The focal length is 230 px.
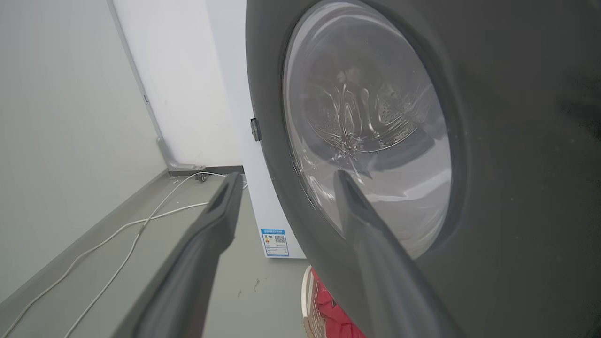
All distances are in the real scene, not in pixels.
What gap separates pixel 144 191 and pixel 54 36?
69.7 cm

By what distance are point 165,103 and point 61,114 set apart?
1.391ft

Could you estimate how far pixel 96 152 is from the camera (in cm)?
88.1

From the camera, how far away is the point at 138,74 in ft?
3.516

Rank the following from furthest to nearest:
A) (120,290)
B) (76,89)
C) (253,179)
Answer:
(76,89)
(120,290)
(253,179)

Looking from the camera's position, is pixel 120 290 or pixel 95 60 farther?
pixel 95 60

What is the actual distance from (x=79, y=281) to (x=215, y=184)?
628mm

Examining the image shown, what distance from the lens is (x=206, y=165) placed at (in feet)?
4.190

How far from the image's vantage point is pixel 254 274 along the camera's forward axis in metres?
0.687

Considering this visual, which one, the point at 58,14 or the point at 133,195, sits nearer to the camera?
the point at 58,14

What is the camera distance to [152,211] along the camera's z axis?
104.8cm

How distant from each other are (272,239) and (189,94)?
0.824 metres

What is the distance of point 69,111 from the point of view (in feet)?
2.562

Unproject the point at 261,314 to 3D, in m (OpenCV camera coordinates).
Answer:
(-0.094, 0.386, 0.578)

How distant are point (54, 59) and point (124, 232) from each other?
2.244ft

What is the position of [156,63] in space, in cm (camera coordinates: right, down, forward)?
(-64.9, -46.1, 103.6)

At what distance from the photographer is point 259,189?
1.899ft

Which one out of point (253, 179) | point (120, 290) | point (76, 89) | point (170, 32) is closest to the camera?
point (253, 179)

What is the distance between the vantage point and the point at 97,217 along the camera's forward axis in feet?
2.896

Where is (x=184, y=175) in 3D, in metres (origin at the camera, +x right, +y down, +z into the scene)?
(-0.642, 0.068, 1.298)

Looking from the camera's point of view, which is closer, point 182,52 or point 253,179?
point 253,179

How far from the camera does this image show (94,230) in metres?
0.869

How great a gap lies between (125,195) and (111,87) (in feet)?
1.537
